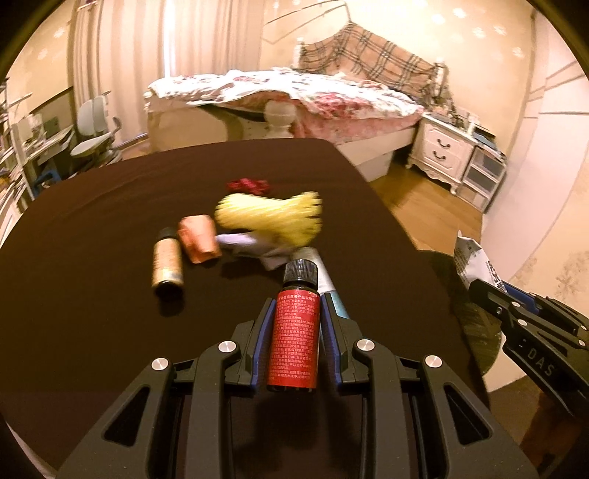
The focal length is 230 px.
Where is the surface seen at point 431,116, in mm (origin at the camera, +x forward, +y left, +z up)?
(1413, -1149, 1116)

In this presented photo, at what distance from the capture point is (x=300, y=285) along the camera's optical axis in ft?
0.38

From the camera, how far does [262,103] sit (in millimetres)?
545

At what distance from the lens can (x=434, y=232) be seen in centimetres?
117.7

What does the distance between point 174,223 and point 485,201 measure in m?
2.12

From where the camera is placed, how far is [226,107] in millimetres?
651

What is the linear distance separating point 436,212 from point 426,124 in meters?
0.78

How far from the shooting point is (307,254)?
7.20 inches

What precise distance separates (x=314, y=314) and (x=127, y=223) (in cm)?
24.2

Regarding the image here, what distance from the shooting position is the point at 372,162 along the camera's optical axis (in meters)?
1.30

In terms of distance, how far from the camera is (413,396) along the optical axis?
0.06 meters

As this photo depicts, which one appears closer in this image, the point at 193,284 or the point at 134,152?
the point at 193,284

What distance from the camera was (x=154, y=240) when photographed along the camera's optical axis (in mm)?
198

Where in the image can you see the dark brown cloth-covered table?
(92,258)

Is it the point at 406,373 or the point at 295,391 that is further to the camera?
the point at 295,391

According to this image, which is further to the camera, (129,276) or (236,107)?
(236,107)

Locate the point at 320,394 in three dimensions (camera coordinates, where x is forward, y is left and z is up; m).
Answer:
(0.119, -0.016, -0.091)

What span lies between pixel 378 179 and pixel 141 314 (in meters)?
1.67
